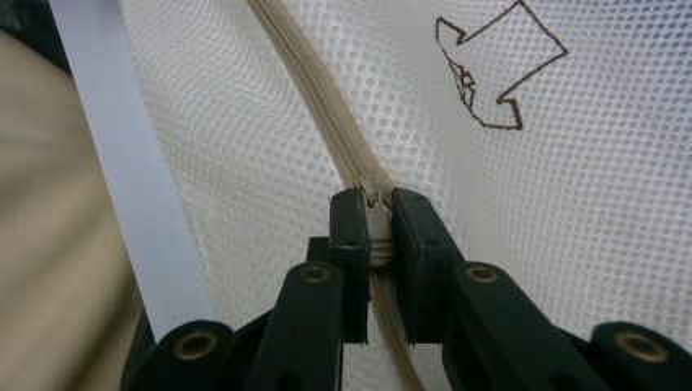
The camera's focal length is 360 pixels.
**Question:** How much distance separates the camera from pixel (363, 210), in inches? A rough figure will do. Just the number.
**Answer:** 3

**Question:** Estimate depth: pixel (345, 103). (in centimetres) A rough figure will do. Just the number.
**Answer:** 11

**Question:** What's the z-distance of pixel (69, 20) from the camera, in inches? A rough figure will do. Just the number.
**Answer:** 7

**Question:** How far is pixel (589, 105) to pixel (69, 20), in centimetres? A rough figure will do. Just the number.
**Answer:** 27

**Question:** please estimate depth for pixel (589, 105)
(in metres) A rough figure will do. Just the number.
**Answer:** 0.16

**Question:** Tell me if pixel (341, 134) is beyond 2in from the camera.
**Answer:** Yes.

